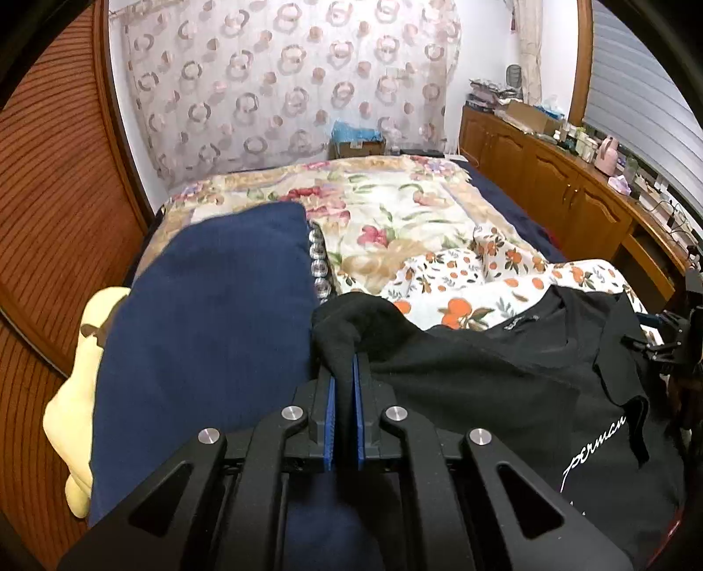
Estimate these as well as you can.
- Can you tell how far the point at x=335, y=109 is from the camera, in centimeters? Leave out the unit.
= 152.8
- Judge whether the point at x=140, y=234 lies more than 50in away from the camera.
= No.
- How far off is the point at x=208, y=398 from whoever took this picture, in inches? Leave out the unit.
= 4.5
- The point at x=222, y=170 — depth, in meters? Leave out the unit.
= 1.653
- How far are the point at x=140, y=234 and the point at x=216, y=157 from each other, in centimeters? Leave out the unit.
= 105.1
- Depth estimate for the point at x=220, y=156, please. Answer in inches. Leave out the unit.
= 61.9
